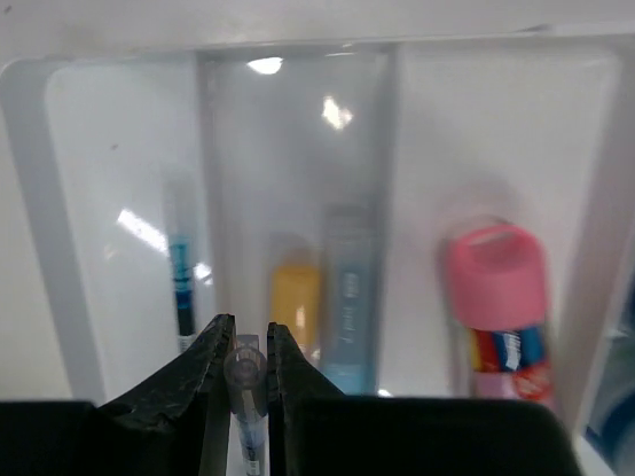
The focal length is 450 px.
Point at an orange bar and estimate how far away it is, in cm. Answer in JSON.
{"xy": [295, 301], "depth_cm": 22.6}
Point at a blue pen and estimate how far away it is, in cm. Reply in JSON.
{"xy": [245, 376], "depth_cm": 11.9}
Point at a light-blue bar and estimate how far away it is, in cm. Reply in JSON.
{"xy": [350, 301], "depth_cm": 22.7}
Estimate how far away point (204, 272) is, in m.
0.239
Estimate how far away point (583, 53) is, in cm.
19.1
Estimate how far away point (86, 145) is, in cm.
21.7
